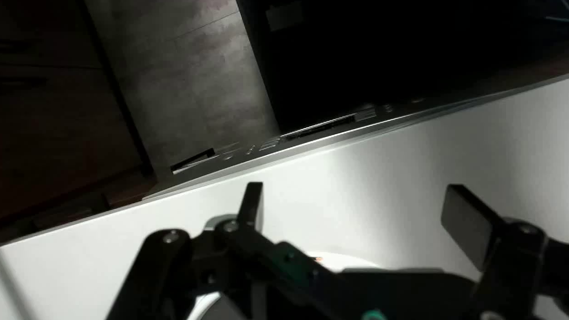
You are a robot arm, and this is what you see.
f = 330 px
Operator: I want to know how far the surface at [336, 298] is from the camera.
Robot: It's 0.074 m away.
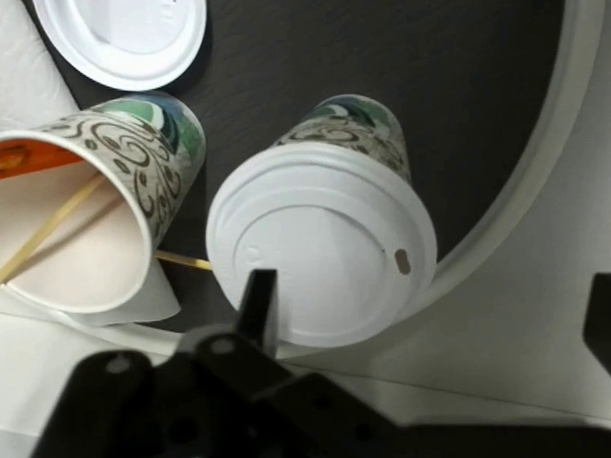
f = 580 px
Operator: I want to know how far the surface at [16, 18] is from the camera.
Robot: It's 0.298 m away.
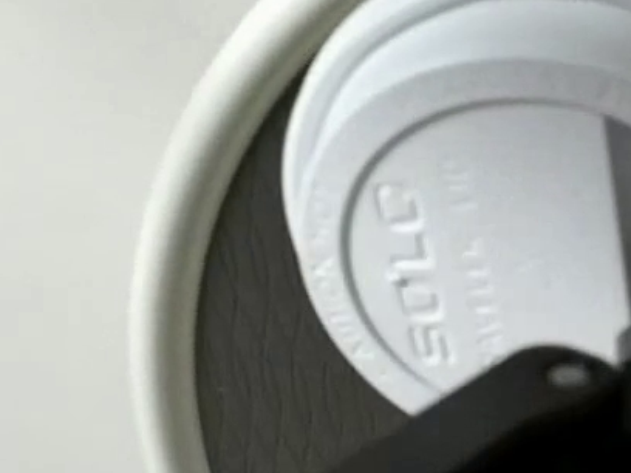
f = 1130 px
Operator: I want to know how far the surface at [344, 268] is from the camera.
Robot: It's 0.200 m away.
